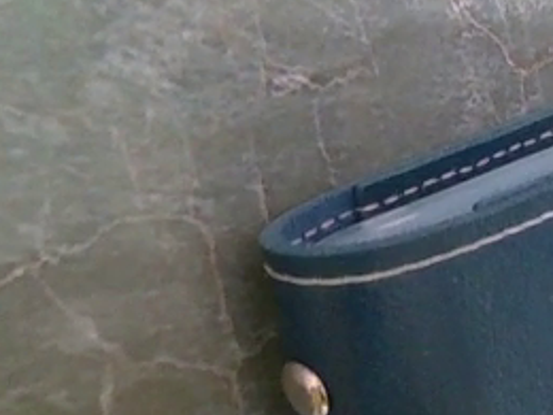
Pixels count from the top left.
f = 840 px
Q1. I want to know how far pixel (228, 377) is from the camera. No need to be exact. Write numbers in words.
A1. Nine centimetres

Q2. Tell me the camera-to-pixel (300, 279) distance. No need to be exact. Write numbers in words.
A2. Eight centimetres

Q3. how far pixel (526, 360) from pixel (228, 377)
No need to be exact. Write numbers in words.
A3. Three centimetres

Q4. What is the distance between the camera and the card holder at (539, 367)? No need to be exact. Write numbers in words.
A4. Nine centimetres

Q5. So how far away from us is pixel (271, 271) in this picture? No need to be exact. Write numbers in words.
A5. Nine centimetres

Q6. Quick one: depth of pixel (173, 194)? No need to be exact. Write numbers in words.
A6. Nine centimetres

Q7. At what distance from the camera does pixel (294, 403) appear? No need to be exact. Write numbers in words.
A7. Nine centimetres

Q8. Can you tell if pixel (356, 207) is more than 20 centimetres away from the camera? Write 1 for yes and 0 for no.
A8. 0

